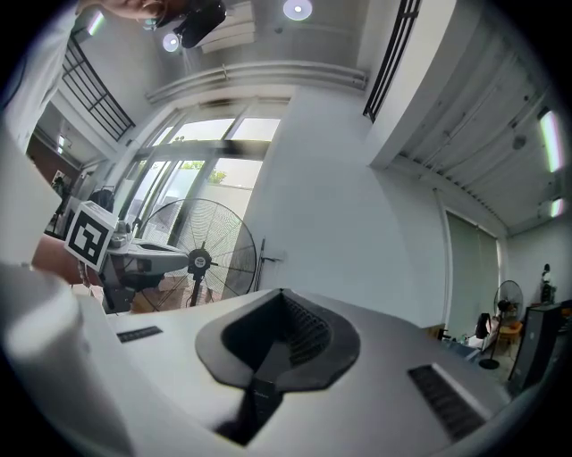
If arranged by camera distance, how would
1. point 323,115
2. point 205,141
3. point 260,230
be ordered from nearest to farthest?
point 260,230, point 323,115, point 205,141

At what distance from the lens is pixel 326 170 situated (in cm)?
128.3

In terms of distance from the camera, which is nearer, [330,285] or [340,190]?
[330,285]

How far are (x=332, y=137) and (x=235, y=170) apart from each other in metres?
1.357

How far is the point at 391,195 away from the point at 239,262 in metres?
1.603

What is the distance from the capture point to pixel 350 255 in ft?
3.353

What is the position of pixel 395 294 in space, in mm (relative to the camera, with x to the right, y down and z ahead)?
(959, 595, 898)

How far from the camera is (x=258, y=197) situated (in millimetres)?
1206

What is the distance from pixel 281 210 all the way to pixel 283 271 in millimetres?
514

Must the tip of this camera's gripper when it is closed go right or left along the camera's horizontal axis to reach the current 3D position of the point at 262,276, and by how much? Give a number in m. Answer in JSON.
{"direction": "left", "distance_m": 0.164}

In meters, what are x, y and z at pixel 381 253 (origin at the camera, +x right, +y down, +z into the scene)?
(0.839, 0.233, 1.017)

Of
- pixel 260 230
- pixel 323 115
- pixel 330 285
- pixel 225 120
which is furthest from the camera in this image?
pixel 225 120

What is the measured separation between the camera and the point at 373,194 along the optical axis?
1192mm

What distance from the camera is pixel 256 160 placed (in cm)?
179.4

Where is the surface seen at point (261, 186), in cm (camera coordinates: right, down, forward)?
(-22.0, -38.3, 124.4)

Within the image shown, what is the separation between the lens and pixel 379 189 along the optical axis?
1209 millimetres

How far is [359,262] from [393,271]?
358 mm

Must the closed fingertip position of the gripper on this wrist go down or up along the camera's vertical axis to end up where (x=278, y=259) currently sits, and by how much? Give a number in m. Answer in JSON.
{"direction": "down", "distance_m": 0.204}

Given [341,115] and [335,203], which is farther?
[341,115]

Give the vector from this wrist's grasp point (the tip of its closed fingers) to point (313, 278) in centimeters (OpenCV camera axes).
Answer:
(22.6, 34.9, 87.3)

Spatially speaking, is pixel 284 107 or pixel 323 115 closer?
pixel 323 115

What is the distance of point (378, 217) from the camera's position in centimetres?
111.6

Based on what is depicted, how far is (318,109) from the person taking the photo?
168.6cm

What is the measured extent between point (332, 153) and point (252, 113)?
2.032 m

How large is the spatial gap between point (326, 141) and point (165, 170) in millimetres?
2605

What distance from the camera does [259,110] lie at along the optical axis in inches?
87.51

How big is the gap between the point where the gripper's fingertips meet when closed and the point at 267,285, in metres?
0.961
